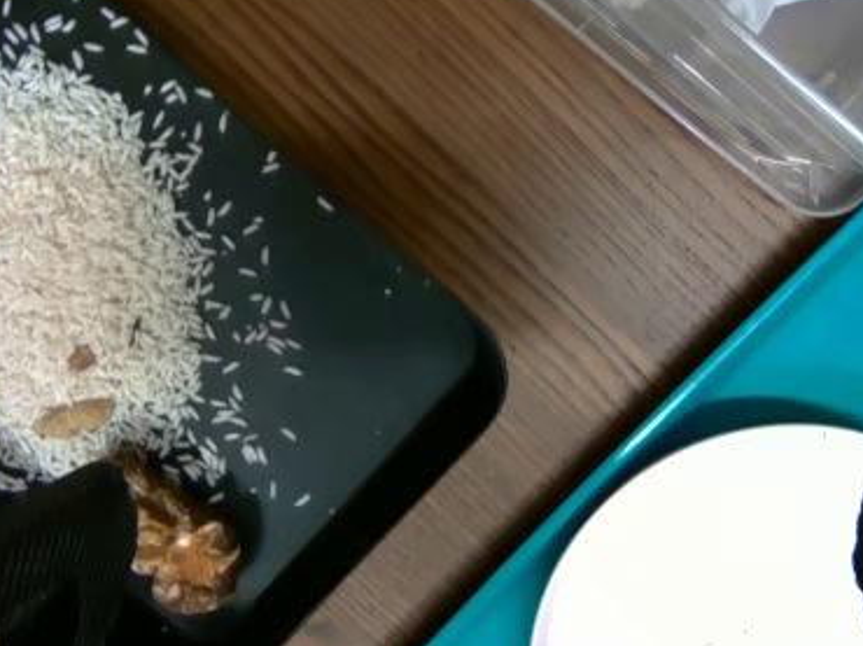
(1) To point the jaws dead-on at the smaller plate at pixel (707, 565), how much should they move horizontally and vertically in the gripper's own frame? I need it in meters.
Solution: 0.08 m to the right, 0.17 m down
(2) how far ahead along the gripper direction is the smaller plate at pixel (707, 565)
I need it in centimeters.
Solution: 13 cm
